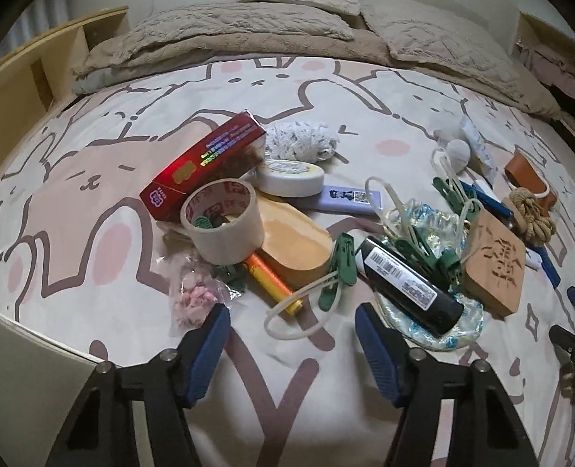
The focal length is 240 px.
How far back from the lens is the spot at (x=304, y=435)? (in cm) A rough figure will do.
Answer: approx. 9 centimetres
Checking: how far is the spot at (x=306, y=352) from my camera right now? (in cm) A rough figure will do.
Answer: approx. 12 centimetres
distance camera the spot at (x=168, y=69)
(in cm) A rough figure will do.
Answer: approx. 45 centimetres
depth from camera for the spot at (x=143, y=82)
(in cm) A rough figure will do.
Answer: approx. 39 centimetres
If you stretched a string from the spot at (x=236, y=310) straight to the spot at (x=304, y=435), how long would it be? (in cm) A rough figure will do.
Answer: approx. 9 centimetres
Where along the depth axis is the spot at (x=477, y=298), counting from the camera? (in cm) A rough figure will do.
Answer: approx. 13 centimetres
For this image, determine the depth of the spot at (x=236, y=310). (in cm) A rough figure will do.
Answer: approx. 14 centimetres
